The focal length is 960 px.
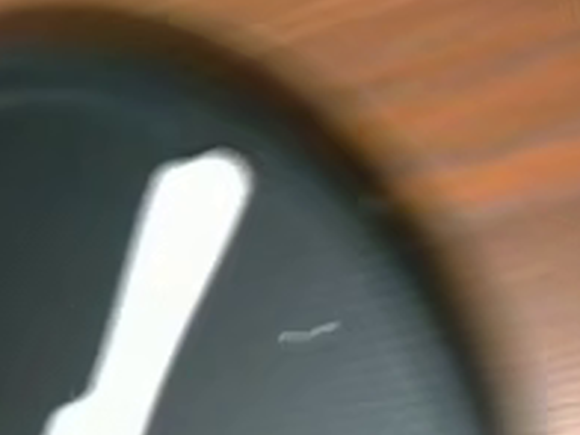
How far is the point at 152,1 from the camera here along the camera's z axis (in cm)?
35.0

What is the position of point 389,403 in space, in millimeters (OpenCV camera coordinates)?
(33, 61, 318)

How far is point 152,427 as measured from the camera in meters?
0.354

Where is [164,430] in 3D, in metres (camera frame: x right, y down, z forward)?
(-0.044, 0.076, 0.352)

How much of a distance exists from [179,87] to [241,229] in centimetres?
5.5

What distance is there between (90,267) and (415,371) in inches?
5.02

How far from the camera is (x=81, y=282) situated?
0.362m

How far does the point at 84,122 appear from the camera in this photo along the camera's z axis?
0.358 meters

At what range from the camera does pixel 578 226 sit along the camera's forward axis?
0.973 ft

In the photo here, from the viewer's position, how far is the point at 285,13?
1.083 feet

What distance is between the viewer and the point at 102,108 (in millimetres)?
354

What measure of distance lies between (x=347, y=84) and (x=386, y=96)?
1.4cm

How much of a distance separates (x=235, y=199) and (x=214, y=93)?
3.8 centimetres

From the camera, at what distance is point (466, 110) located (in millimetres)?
308

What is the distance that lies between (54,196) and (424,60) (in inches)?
5.84

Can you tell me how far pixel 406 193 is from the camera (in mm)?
316

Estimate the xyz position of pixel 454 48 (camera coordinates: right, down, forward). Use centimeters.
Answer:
(5.4, -5.5, 30.8)

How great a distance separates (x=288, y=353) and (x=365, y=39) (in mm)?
110
